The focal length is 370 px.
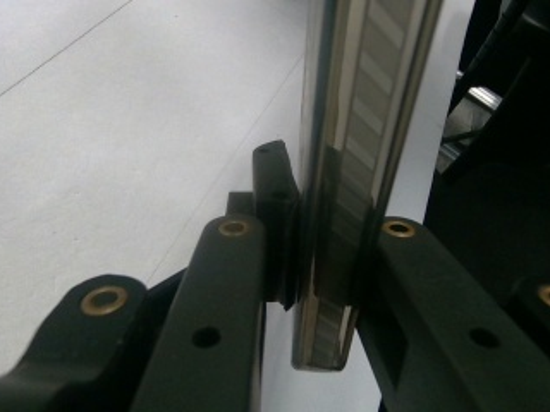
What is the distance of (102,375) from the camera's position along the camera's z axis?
49 millimetres

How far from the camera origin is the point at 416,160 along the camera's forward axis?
0.23 m

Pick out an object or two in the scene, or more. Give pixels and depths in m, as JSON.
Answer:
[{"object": "case", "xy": [336, 213], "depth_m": 0.071}]

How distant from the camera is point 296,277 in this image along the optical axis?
3.65 inches

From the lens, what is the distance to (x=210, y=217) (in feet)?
0.54

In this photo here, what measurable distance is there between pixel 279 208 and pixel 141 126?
0.359 ft

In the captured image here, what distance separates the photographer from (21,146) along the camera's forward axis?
0.14m

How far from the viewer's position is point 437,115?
0.868ft

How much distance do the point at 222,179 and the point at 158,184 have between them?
2.9 cm

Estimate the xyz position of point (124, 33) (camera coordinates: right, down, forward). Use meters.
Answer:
(-0.076, -0.088, 0.187)

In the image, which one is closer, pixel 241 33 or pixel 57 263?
pixel 57 263

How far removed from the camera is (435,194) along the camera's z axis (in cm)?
23.7

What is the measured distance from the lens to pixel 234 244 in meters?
0.08

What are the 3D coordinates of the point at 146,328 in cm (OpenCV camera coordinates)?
(-2.2, 2.1, 6.3)

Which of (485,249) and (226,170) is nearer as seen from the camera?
(226,170)

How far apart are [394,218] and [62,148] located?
134mm

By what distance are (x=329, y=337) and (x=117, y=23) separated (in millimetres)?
184

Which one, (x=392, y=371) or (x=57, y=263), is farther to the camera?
(x=57, y=263)
